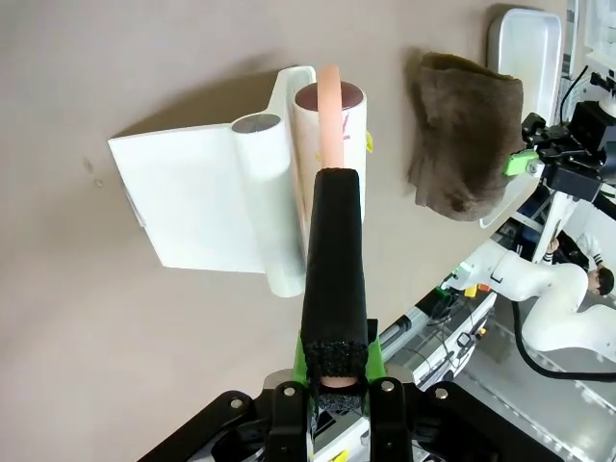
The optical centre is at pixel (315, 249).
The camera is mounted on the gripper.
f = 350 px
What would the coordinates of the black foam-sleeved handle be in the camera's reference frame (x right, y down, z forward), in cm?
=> (0.6, 1.5, 10.6)
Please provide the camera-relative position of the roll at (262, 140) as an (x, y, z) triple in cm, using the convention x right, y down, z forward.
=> (-2.3, -4.7, 14.3)
